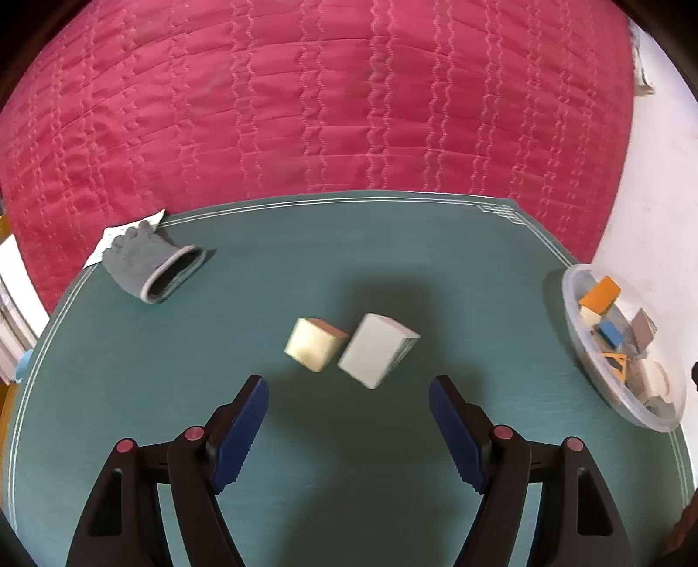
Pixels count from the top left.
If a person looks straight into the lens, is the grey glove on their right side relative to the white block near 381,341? yes
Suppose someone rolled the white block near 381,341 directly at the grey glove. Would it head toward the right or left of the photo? left
